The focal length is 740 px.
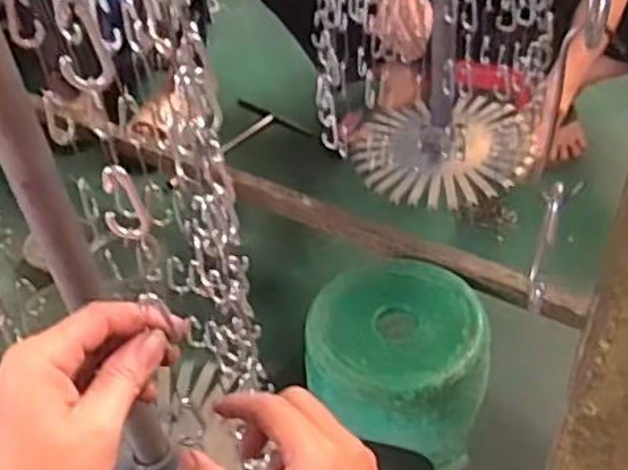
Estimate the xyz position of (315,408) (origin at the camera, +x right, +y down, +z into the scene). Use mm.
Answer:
(1, 92, 391)

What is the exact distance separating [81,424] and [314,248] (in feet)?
2.91

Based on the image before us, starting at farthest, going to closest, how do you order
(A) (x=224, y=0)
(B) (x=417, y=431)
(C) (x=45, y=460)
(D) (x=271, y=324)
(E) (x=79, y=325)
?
(A) (x=224, y=0) → (D) (x=271, y=324) → (B) (x=417, y=431) → (E) (x=79, y=325) → (C) (x=45, y=460)

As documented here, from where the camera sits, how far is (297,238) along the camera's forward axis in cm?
123.6

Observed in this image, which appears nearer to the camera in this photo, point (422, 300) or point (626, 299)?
point (626, 299)

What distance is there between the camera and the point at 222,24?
6.006 feet

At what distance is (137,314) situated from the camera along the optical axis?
1.168 feet

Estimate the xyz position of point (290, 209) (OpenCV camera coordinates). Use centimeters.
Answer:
(-3.2, -3.6, 103.9)

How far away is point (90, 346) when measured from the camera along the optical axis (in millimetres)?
342

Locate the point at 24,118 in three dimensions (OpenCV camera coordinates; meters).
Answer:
(-0.139, -0.056, 0.360)

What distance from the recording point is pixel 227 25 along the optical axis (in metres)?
1.81

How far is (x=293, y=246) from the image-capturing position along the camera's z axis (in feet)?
4.02

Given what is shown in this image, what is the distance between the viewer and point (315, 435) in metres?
0.36

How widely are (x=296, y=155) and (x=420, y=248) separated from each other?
52.6cm

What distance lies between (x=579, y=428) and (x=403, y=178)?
60.5 centimetres

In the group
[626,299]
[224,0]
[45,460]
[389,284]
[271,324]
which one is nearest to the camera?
[626,299]

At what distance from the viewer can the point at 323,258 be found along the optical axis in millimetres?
1167

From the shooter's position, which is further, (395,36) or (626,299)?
(395,36)

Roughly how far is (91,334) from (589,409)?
0.22 metres

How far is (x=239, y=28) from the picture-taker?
1.80m

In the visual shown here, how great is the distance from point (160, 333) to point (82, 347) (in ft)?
0.13

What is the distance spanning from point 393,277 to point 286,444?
57.5 centimetres

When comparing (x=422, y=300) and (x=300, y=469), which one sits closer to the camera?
(x=300, y=469)
